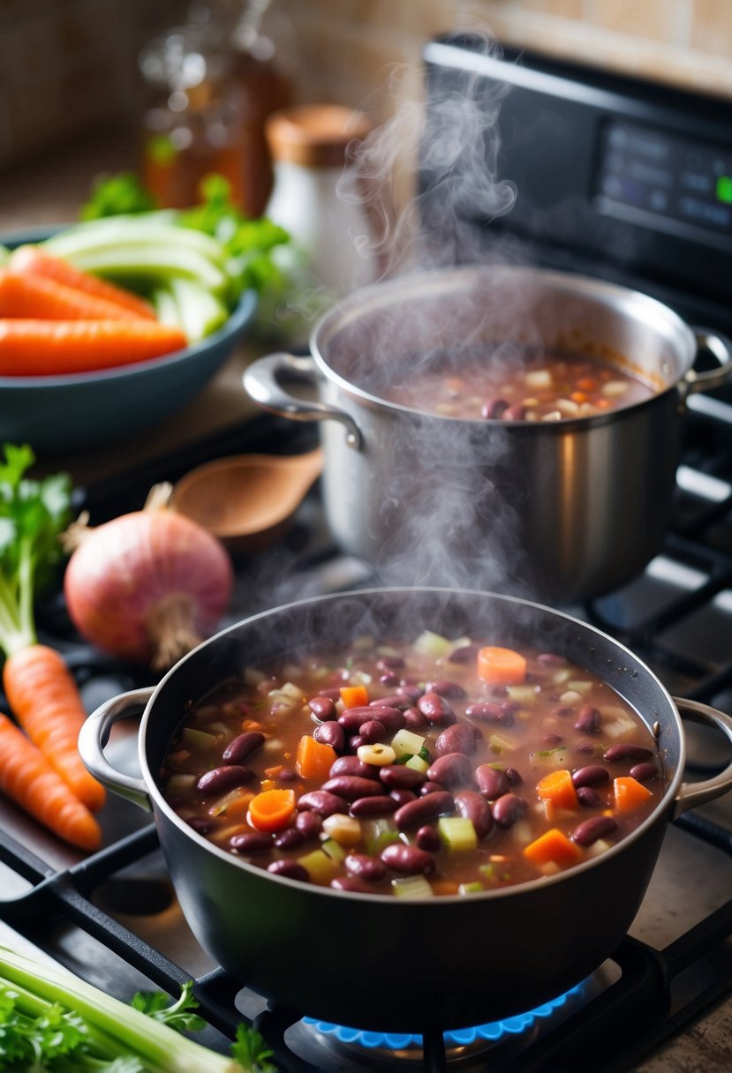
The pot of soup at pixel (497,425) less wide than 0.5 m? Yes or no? yes
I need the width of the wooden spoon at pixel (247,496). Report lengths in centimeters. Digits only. 5.6
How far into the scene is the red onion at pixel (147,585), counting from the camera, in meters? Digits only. 1.074
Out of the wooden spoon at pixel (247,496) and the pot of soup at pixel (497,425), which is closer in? pot of soup
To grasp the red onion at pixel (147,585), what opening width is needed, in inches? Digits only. 3.4
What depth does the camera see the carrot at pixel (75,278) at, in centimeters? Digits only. 130.9
